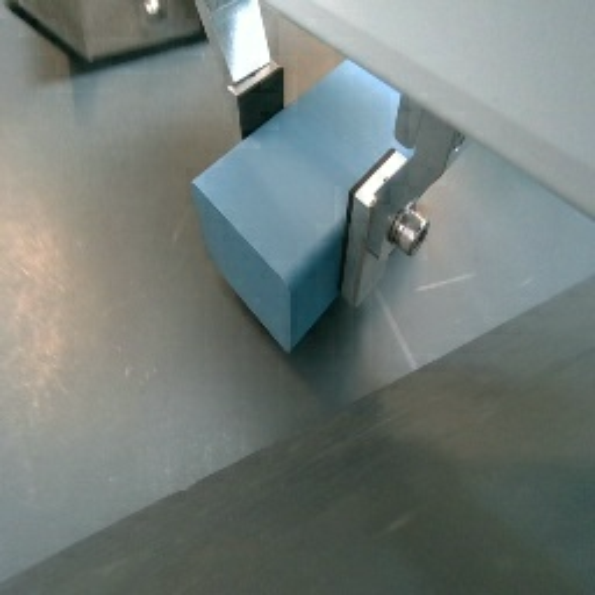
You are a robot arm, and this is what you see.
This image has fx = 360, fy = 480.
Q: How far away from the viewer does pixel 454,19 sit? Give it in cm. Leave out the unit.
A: 6.2
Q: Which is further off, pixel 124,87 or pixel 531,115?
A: pixel 124,87
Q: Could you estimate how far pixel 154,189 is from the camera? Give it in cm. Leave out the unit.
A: 18.2
